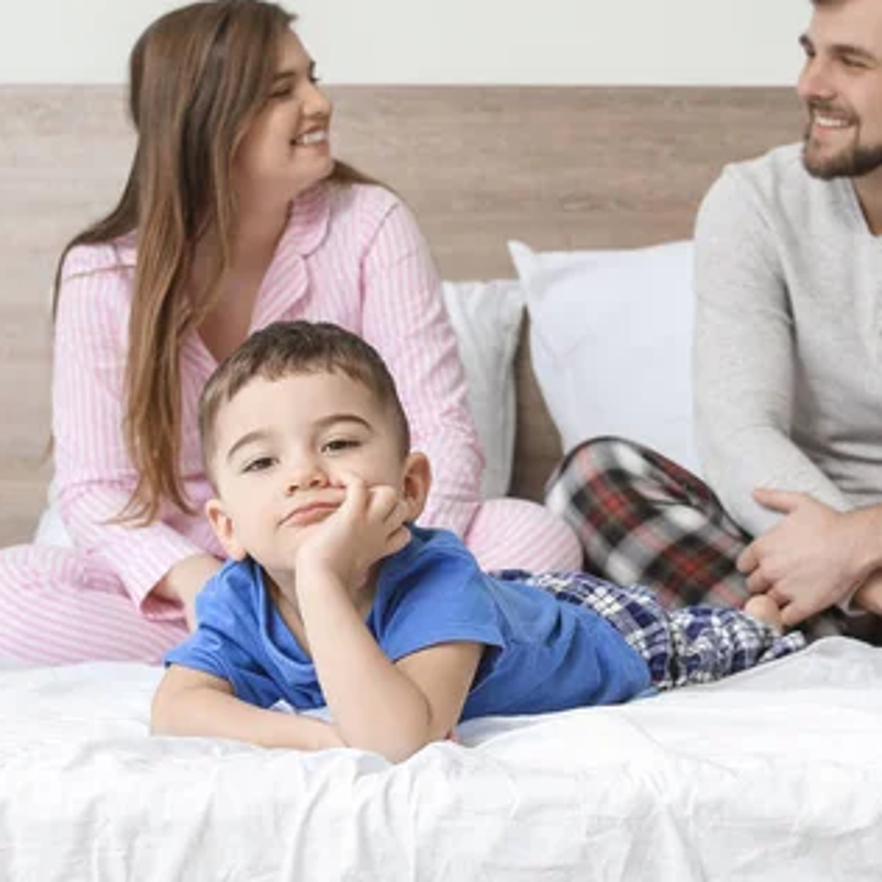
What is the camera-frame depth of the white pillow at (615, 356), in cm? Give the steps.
Opposite edges: (688, 241), (689, 470)
Physical size across the line of sight ≈ 32.2 cm
Size in pixels = √((689 - 688)² + (470 - 241)²) = 229 px
Focal length ≈ 1920 px
Distance = focal length × physical size / size in pixels = 1920 × 32.2 / 229 = 270.0 cm
